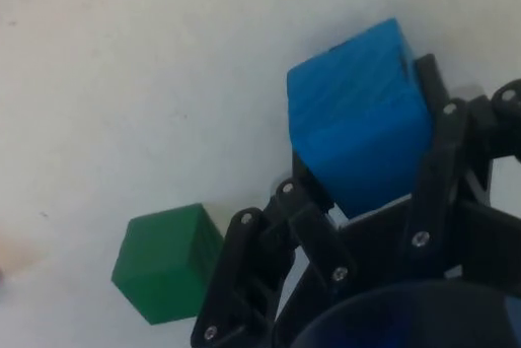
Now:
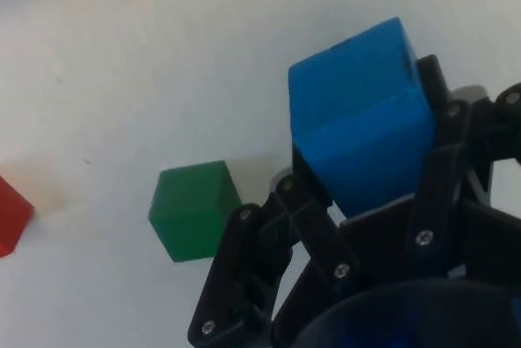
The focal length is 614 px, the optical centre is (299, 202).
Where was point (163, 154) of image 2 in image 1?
[129, 200]
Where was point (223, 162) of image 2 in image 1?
[200, 205]
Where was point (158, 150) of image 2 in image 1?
[123, 196]
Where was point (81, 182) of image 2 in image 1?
[43, 237]
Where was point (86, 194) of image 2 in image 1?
[51, 249]
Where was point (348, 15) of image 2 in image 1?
[324, 23]
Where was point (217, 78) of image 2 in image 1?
[177, 110]
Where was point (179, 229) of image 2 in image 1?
[151, 290]
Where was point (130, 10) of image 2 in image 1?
[60, 40]
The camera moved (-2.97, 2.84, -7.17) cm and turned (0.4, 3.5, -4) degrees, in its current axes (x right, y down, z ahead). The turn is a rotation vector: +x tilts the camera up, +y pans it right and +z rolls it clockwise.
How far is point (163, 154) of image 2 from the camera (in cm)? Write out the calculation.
In image 1: (129, 200)
Lens distortion: small
With the camera's turn undone = (129, 200) rotated by (-0.4, -3.5, 4) degrees = (88, 191)
Disparity in x = 88 − 163 = -75 px
Pixels from centre = 88 − 299 = -211 px
Depth = (focal length × move right − pixels from centre × move ahead) / disparity = (614 × (-2.97) − (-211) × (-7.17)) / (-75) = (-1823.58 − 1512.87) / (-75) = -3336.45 / (-75) = 44.5 cm
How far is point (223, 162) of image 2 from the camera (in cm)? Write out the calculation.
In image 1: (200, 205)
Lens distortion: small
With the camera's turn undone = (200, 205) rotated by (-0.4, -3.5, 4) degrees = (161, 201)
Disparity in x = 161 − 223 = -62 px
Pixels from centre = 161 − 299 = -138 px
Depth = (focal length × move right − pixels from centre × move ahead) / disparity = (614 × (-2.97) − (-138) × (-7.17)) / (-62) = (-1823.58 − 989.46) / (-62) = -2813.04 / (-62) = 45.4 cm
